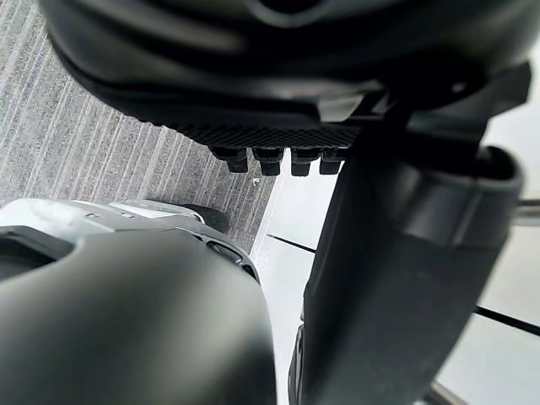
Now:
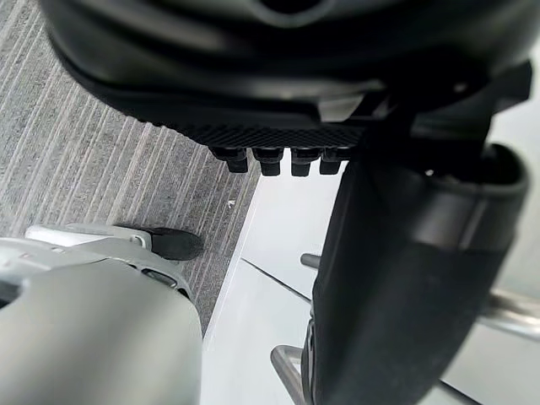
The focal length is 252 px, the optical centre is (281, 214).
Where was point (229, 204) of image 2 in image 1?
[253, 182]
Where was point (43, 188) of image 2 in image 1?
[77, 163]
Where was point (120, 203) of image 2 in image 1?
[149, 179]
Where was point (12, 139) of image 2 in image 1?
[46, 115]
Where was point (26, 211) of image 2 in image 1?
[62, 185]
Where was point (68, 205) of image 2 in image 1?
[101, 180]
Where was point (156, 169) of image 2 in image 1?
[183, 145]
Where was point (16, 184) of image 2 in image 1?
[51, 159]
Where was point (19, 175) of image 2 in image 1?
[54, 149]
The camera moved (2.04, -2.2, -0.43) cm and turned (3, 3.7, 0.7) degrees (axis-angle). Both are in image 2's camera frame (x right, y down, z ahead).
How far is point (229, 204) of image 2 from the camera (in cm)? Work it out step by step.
Match in image 1: (253, 182)
Lens distortion: small
With the camera's turn undone = (253, 182) rotated by (-3, -3.7, -0.7) degrees = (236, 196)
Parallax in y = 196 - 204 = -8 px, too small to triangulate
Estimated depth ≈ 63.5 cm
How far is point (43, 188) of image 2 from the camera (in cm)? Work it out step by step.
Match in image 1: (77, 163)
Lens distortion: small
With the camera's turn undone = (77, 163) rotated by (-3, -3.7, -0.7) degrees = (50, 177)
Parallax in y = 177 - 188 = -11 px
Pixels from centre = 177 - 214 = -37 px
Depth = (focal length × move down - pixels from centre × move ahead) / parallax = (252 × (-2.2) - (-37) × (-0.43)) / (-11) = (-554.4 - 15.91) / (-11) = -570.31 / (-11) = 51.8 cm
